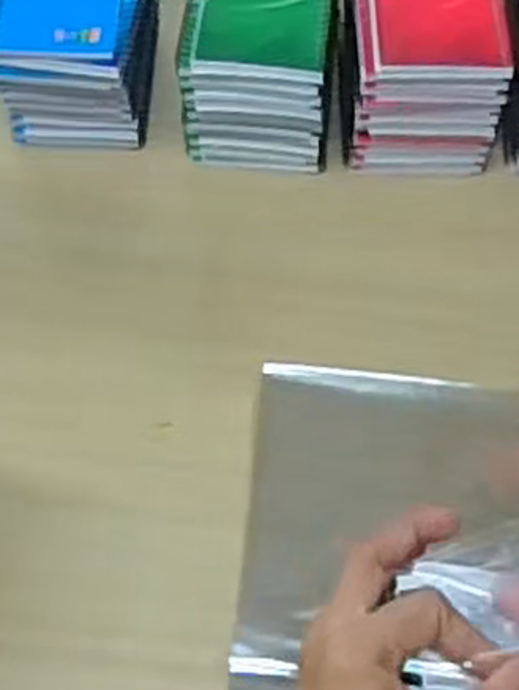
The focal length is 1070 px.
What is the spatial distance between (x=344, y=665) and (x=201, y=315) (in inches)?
12.15

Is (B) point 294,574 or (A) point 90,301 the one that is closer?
(B) point 294,574

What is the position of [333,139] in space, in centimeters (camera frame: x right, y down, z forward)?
(5.2, -14.5, 74.4)

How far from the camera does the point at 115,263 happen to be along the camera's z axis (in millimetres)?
723

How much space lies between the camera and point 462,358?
0.67 metres

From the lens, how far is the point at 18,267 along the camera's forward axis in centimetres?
72.1

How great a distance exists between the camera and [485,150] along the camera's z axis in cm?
73.4

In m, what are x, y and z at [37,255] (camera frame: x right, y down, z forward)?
(-0.153, -0.061, 0.726)

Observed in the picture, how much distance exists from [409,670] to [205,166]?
39.8 centimetres

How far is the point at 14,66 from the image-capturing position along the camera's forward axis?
674 millimetres

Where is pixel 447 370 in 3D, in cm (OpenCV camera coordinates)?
(11.4, 1.4, 66.9)

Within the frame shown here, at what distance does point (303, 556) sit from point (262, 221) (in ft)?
0.75

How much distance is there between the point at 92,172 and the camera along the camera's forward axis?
0.76 m

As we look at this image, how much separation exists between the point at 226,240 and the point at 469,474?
22.4 centimetres

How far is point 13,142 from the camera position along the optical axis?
0.76 metres

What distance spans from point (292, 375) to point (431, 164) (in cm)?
19.1

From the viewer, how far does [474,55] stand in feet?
2.12

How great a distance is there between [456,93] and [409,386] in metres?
0.18

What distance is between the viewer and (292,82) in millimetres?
659

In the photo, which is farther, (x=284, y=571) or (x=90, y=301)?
(x=90, y=301)
